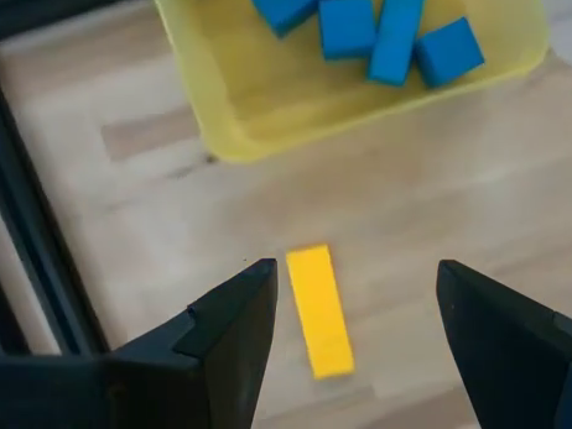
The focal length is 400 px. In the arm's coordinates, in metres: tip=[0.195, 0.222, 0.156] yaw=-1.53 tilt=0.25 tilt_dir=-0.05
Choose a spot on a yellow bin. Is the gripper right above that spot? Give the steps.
Yellow bin: pixel (274, 99)
Spot straight below the gripper: (339, 213)
Offset right in the picture ~ -0.043 m
Offset up in the picture ~ 0.077 m
Picture right, in the arm's axes = (cos(yaw), sin(yaw)) = (cos(-1.53), sin(-1.53)) = (0.041, -0.999)
Picture up, in the arm's axes = (-sin(yaw), cos(yaw)) = (0.999, 0.041)
Move = offset right * picture right + offset up * picture up = -0.043 * (0.041, -0.999) + 0.077 * (0.999, 0.041) = (0.075, 0.046) m
Goal = tip + move = (0.195, 0.222) + (0.075, 0.046) = (0.270, 0.268) m
Distance to move = sqrt(0.075**2 + 0.046**2) = 0.088 m
Lined up (within 0.02 m)? 0.088 >= 0.02, so no
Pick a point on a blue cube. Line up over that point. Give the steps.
Blue cube: pixel (346, 10)
Spot straight below the gripper: (339, 213)
Offset right in the picture ~ 0.003 m
Offset up in the picture ~ 0.122 m
Picture right, in the arm's axes = (cos(yaw), sin(yaw)) = (cos(-1.53), sin(-1.53)) = (0.041, -0.999)
Picture up, in the arm's axes = (-sin(yaw), cos(yaw)) = (0.999, 0.041)
Move = offset right * picture right + offset up * picture up = 0.003 * (0.041, -0.999) + 0.122 * (0.999, 0.041) = (0.122, 0.002) m
Goal = tip + move = (0.195, 0.222) + (0.122, 0.002) = (0.317, 0.224) m
Distance to move = sqrt(0.122**2 + 0.002**2) = 0.122 m
Lined up before moving (within 0.02 m)? 0.122 >= 0.02, so no
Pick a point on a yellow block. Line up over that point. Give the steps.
Yellow block: pixel (313, 280)
Spot straight below the gripper: (339, 213)
Offset right in the picture ~ -0.018 m
Offset up in the picture ~ -0.044 m
Picture right, in the arm's axes = (cos(yaw), sin(yaw)) = (cos(-1.53), sin(-1.53)) = (0.041, -0.999)
Picture up, in the arm's axes = (-sin(yaw), cos(yaw)) = (0.999, 0.041)
Move = offset right * picture right + offset up * picture up = -0.018 * (0.041, -0.999) + (-0.044) * (0.999, 0.041) = (-0.045, 0.016) m
Goal = tip + move = (0.195, 0.222) + (-0.045, 0.016) = (0.150, 0.238) m
Distance to move = sqrt((-0.045)**2 + 0.016**2) = 0.048 m
Lined up before moving (within 0.02 m)? 0.048 >= 0.02, so no
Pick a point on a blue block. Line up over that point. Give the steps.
Blue block: pixel (447, 47)
Spot straight below the gripper: (339, 213)
Offset right in the picture ~ 0.063 m
Offset up in the picture ~ 0.102 m
Picture right, in the arm's axes = (cos(yaw), sin(yaw)) = (cos(-1.53), sin(-1.53)) = (0.041, -0.999)
Picture up, in the arm's axes = (-sin(yaw), cos(yaw)) = (0.999, 0.041)
Move = offset right * picture right + offset up * picture up = 0.063 * (0.041, -0.999) + 0.102 * (0.999, 0.041) = (0.104, -0.059) m
Goal = tip + move = (0.195, 0.222) + (0.104, -0.059) = (0.299, 0.163) m
Distance to move = sqrt(0.104**2 + (-0.059)**2) = 0.120 m
Lined up before moving (within 0.02 m)? 0.120 >= 0.02, so no
